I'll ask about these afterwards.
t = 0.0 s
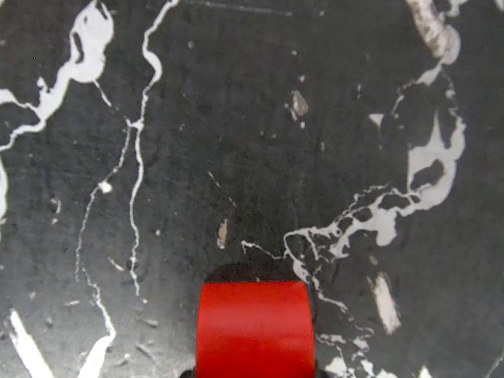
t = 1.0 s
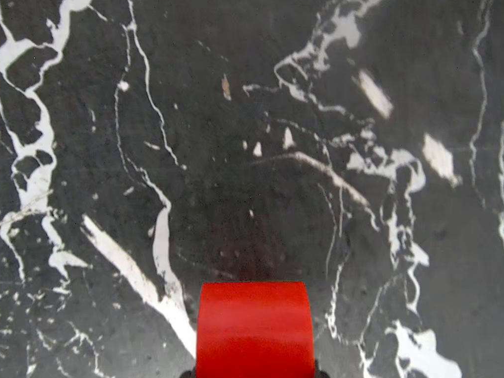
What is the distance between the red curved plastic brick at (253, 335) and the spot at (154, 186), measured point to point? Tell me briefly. I get 65 millimetres.
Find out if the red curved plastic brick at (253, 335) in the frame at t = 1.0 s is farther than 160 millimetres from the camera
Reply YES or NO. NO
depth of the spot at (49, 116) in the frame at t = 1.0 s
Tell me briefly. Its depth is about 124 millimetres.
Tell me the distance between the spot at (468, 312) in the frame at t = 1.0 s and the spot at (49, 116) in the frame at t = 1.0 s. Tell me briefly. Looks like 178 millimetres.
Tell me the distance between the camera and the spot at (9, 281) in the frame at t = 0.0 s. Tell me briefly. 104 millimetres or so.
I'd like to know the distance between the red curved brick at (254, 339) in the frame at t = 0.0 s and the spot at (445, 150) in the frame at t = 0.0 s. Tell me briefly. 77 millimetres
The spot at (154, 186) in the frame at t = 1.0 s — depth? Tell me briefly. That's 127 millimetres.
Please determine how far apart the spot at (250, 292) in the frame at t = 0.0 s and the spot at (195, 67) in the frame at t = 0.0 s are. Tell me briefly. About 62 millimetres.
